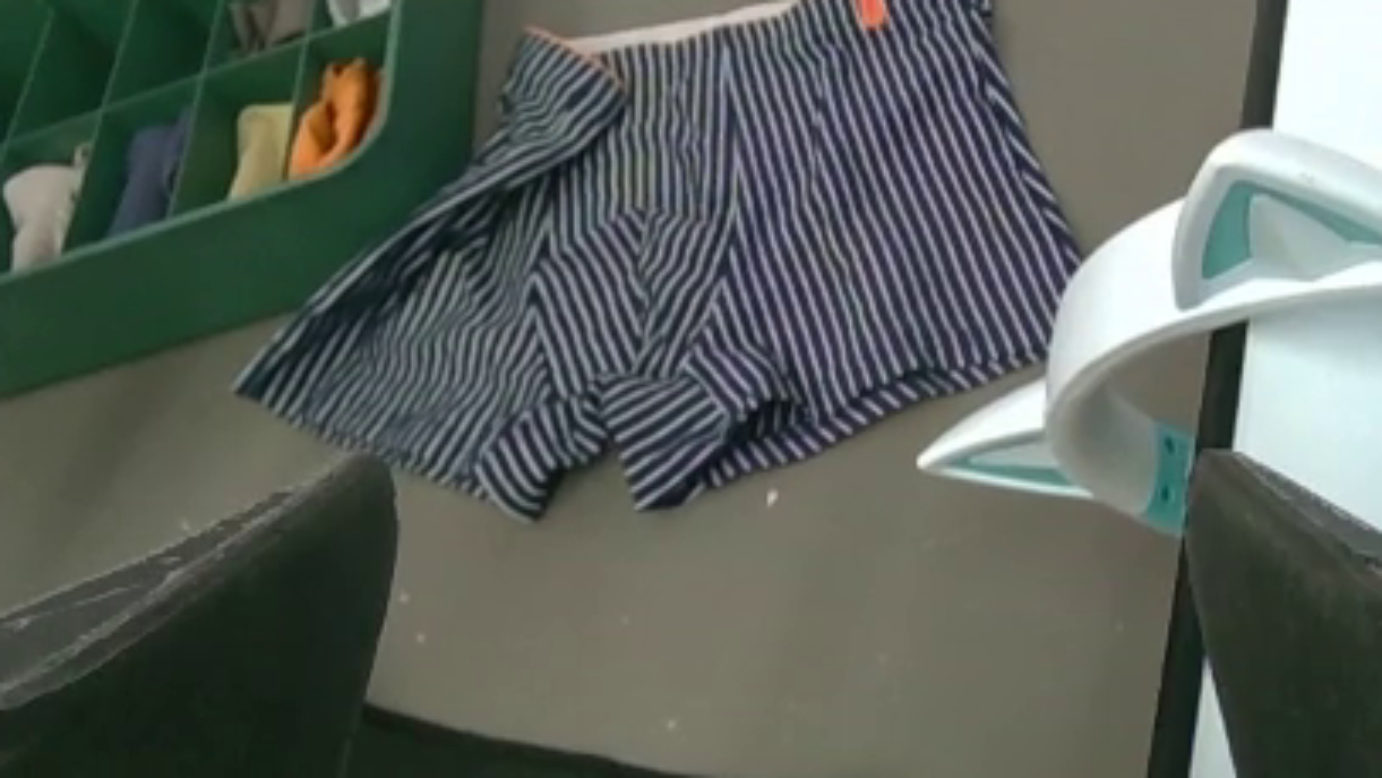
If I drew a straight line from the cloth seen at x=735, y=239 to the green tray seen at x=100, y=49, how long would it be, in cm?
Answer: 45.4 centimeters.
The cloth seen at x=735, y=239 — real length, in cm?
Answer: 36.2 centimeters.
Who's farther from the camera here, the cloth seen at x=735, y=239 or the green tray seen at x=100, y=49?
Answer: The green tray.
